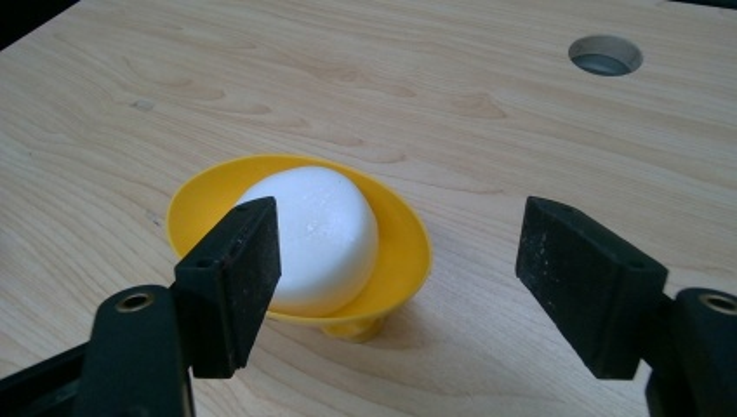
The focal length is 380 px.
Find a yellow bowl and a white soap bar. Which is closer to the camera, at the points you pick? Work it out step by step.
Yellow bowl: at (205, 197), depth ≈ 19.1 cm
White soap bar: at (329, 230), depth ≈ 15.2 cm
Comparison: 15.2 < 19.1
Closer: white soap bar
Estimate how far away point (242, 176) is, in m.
0.19
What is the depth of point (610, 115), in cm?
24.9
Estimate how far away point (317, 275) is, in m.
0.14
